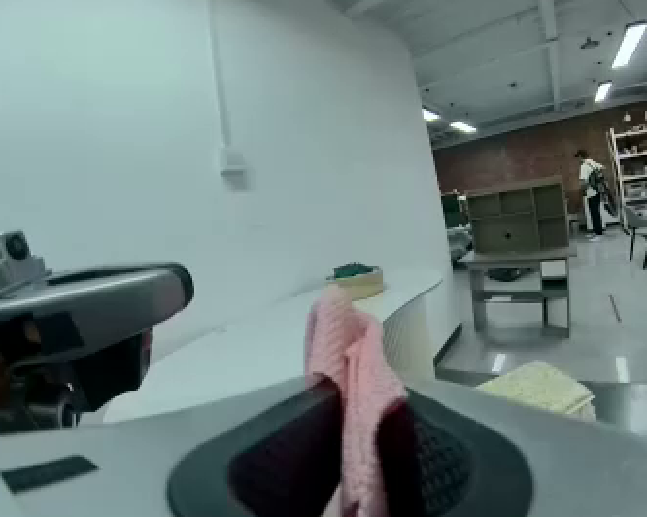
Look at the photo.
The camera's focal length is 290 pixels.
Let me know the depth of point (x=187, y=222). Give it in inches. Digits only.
38.0
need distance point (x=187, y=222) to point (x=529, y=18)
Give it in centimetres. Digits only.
331.9
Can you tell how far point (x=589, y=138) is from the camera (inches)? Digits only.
156.7
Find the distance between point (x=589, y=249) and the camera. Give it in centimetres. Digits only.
362.3
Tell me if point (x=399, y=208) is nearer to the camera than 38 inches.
no
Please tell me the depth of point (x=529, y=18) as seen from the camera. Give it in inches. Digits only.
71.9
